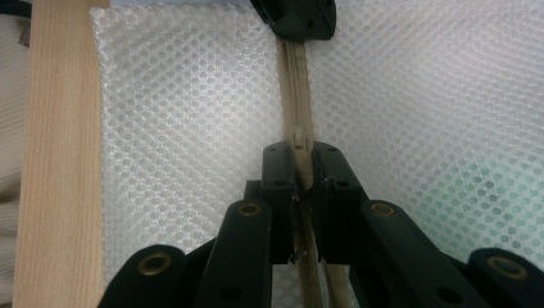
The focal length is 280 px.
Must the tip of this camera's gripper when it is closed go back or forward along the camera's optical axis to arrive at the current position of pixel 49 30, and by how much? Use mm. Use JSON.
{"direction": "forward", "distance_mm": 32}

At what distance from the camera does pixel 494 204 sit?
0.114 m

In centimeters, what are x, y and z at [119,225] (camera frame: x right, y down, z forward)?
(-6.4, 3.0, 11.7)

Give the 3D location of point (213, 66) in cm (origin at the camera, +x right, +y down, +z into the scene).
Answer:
(-2.6, -3.9, 12.5)

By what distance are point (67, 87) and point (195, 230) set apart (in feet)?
0.339

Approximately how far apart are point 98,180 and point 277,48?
10.5 centimetres

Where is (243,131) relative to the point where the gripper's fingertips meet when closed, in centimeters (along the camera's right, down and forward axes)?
(-2.1, -1.6, 0.9)

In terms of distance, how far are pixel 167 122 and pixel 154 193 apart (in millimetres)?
31

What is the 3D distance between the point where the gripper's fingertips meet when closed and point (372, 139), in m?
0.040

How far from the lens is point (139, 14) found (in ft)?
0.397

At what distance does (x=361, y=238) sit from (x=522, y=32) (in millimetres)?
133

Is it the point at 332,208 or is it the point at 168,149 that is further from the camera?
the point at 168,149

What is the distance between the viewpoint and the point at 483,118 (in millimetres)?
123

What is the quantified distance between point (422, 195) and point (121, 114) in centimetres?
13.5

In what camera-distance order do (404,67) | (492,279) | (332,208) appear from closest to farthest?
(492,279)
(332,208)
(404,67)

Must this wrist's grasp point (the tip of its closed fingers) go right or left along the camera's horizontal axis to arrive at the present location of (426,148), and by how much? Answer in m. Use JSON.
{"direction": "right", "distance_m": 0.059}

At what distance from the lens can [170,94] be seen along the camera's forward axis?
0.406 ft

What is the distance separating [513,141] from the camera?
118 millimetres

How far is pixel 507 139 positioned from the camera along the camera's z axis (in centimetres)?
11.9

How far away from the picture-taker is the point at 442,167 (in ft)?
0.395

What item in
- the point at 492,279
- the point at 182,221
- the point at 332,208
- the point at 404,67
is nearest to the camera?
the point at 492,279

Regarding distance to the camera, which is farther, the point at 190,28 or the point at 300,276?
the point at 190,28

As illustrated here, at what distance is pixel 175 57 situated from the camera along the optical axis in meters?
0.123

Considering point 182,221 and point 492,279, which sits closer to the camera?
point 492,279

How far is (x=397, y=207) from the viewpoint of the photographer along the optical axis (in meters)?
0.069

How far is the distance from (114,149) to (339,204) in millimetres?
97

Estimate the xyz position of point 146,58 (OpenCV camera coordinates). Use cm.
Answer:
(-5.5, -4.2, 12.2)
